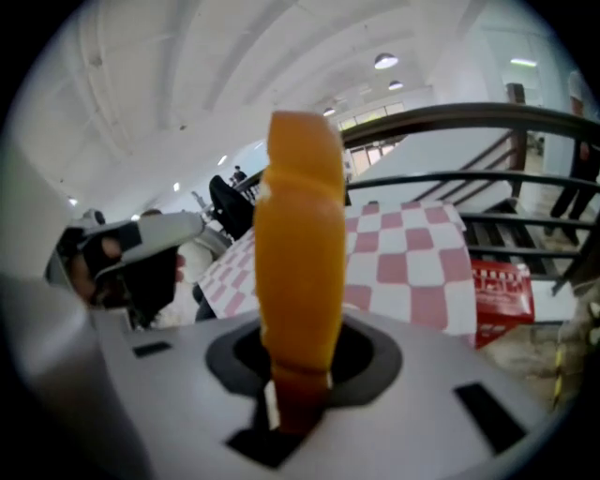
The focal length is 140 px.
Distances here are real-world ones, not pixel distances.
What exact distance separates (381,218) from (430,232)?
15.3cm

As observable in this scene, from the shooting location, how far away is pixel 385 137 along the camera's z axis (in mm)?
369

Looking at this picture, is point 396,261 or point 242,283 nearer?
point 396,261

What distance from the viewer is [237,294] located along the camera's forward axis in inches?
16.24

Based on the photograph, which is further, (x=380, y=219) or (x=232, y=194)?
(x=232, y=194)

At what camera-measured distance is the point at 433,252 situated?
0.240 meters

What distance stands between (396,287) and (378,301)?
4.5 cm

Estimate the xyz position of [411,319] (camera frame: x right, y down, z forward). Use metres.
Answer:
(0.176, 0.135, 0.178)

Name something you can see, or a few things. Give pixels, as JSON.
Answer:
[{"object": "bread", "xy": [298, 254]}]

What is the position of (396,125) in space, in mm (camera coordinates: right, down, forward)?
(284, -343, 318)

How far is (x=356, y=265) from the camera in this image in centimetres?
31.8

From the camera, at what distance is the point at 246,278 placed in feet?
1.520

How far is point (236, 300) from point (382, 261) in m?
0.423

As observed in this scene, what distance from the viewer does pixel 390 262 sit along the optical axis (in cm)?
28.0

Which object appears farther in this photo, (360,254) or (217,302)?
(217,302)

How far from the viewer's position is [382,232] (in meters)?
0.362

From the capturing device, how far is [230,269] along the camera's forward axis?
56.6cm

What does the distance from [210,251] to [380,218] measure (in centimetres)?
89.3
